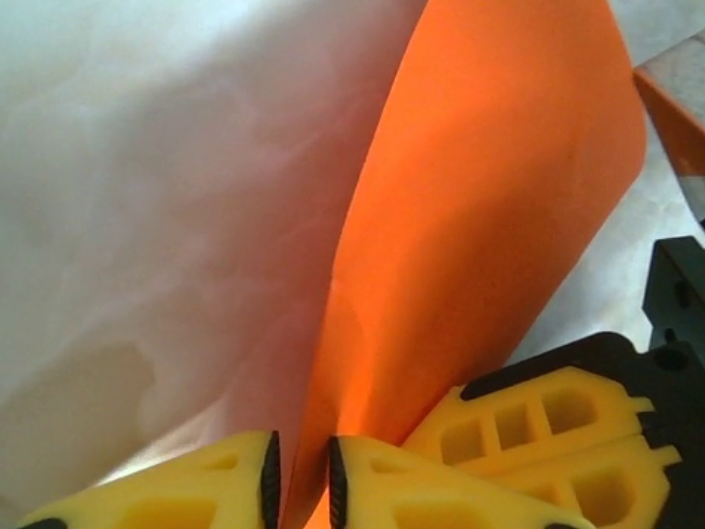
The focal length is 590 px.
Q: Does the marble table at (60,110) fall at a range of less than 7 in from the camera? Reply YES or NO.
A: YES.
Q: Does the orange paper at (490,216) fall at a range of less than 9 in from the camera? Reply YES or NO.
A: YES.
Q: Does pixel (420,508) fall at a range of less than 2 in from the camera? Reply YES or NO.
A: NO.
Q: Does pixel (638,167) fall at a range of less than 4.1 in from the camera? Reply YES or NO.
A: NO.
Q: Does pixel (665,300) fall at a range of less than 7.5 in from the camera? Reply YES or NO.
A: YES.
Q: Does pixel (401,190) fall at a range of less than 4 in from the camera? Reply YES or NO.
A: NO.
